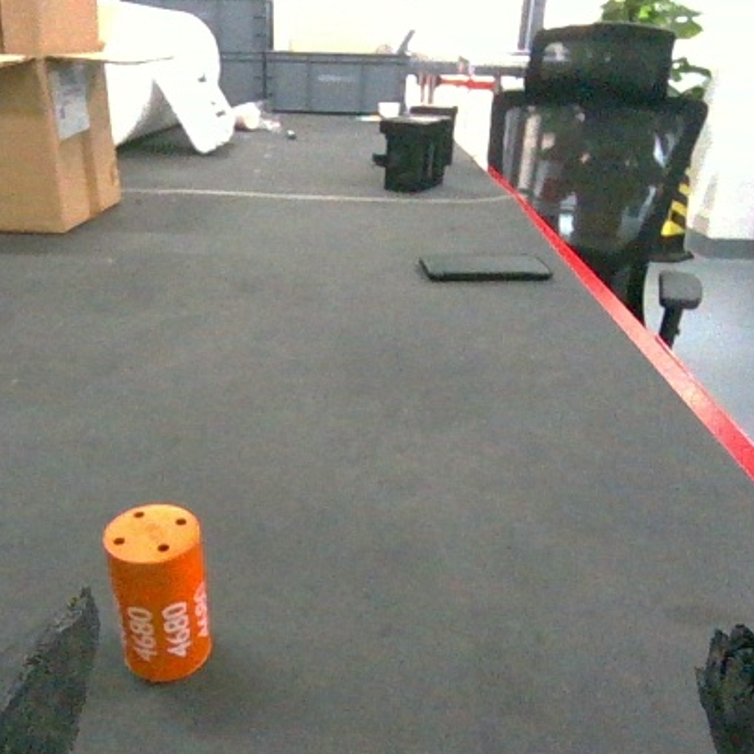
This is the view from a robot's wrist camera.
true width of the orange cap: 0.04 m
the orange cap estimated length: 0.09 m
